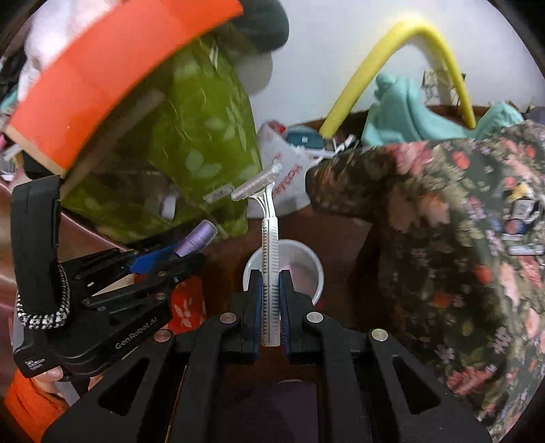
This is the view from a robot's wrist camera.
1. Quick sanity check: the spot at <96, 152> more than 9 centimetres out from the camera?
yes
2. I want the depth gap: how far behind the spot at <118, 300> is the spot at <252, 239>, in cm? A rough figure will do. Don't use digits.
sixty-four centimetres
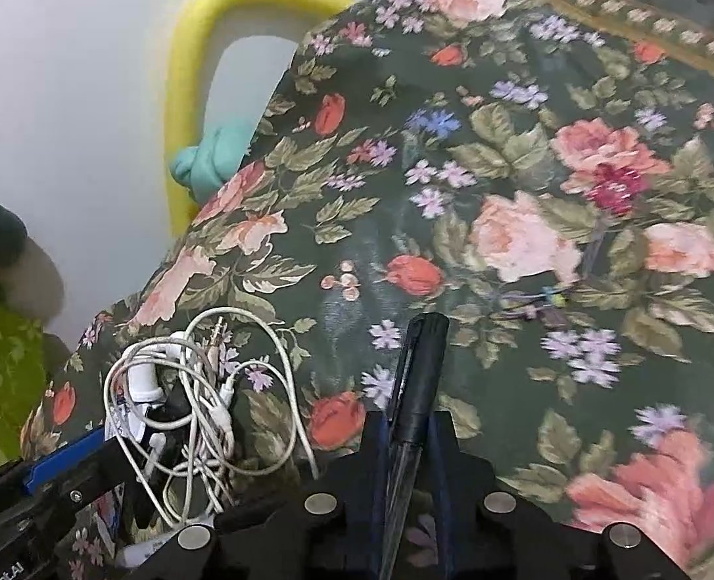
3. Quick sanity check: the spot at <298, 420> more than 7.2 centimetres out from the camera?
yes
